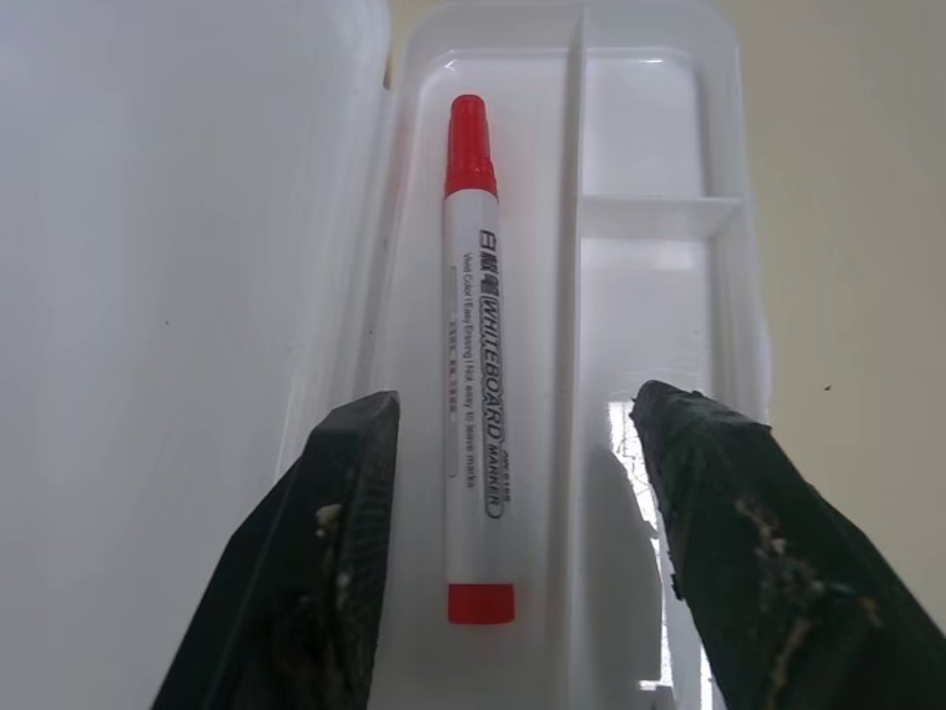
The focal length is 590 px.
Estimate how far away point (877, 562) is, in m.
0.061
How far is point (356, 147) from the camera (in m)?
0.160
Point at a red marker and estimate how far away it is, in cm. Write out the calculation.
Location: (478, 518)
Endpoints: (448, 360), (502, 358)
Apparent size = √((502 − 448)² + (360 − 358)²) = 54 px
Physical size ≈ 1.1 cm
Distance from the camera = focal length × physical size / apparent size = 590 × 1.1 / 54 = 12.0 cm
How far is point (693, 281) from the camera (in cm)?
13.7
